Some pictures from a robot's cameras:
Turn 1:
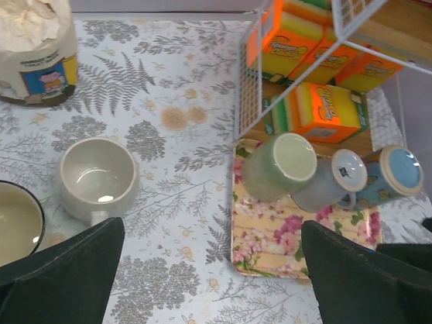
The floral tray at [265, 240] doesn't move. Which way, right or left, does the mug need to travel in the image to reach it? right
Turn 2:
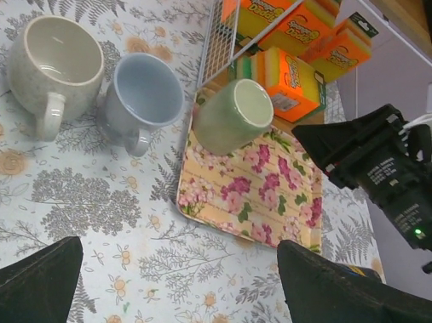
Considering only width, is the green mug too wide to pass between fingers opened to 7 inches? No
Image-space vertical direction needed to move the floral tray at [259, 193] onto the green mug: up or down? up
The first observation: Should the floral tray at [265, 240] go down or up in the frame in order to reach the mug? up
